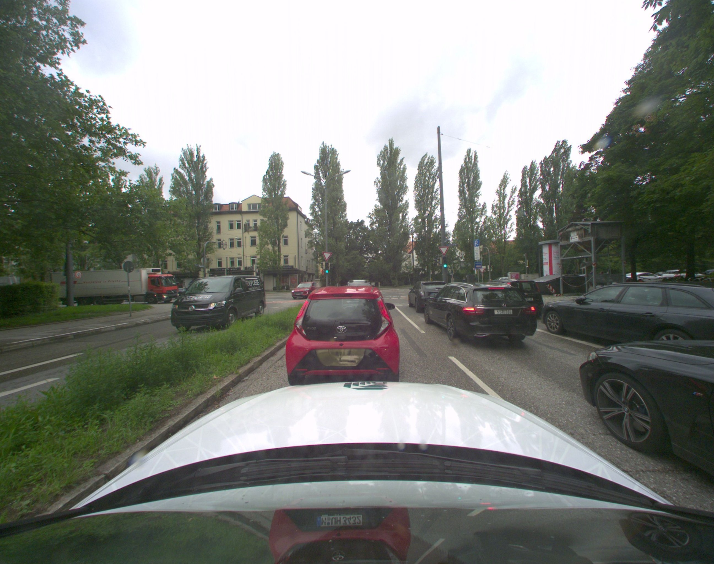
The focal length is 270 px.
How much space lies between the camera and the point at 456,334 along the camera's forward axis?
6.41m

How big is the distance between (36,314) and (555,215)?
7821cm

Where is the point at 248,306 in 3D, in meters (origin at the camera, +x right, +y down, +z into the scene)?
(-4.63, 1.04, 10.93)

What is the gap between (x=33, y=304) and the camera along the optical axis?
1482 centimetres

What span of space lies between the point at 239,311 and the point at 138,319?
7.02m

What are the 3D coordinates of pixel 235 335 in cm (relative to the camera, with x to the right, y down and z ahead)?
(-295, 127, 622)

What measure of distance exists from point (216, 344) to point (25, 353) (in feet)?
21.7

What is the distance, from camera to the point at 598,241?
1482cm

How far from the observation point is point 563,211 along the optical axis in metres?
58.1

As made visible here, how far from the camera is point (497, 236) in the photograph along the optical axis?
60346 millimetres

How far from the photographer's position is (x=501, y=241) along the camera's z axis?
58.4m

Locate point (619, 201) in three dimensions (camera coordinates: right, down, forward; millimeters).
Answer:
(15205, -4565, 15741)

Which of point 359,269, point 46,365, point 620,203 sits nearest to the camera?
point 46,365

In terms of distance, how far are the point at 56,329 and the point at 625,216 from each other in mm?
29540

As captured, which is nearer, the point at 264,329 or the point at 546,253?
the point at 264,329

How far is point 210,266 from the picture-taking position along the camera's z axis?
2380 inches

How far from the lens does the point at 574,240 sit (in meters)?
15.7

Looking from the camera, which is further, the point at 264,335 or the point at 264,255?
the point at 264,255

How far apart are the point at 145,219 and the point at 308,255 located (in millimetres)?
60160

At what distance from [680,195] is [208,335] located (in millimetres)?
18142

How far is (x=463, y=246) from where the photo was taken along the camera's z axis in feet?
193

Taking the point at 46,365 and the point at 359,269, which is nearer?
the point at 46,365

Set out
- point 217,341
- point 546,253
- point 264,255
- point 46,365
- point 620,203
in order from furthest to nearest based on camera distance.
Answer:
point 264,255
point 546,253
point 620,203
point 46,365
point 217,341
